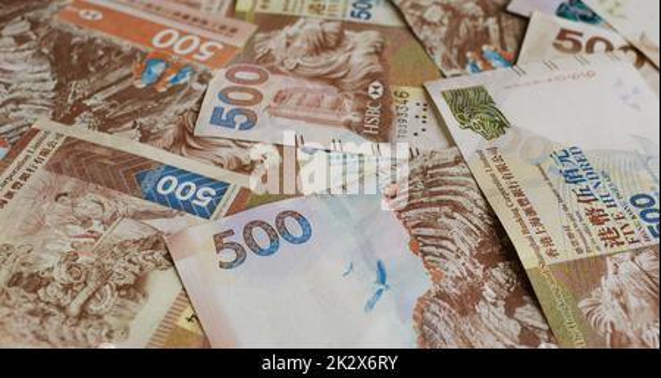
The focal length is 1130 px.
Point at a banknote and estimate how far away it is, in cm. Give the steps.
Pixel: (363, 269)
Edges: (181, 272), (522, 269)
Size in pixels = √((522 − 181)² + (272 − 269)²) = 341 px
True size ≈ 10.5 cm
Depth = focal length × true size ÷ size in pixels = 1130 × 10.5 ÷ 341 = 34.8 cm
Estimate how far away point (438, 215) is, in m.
0.362
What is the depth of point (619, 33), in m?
0.418
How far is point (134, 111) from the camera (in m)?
0.386
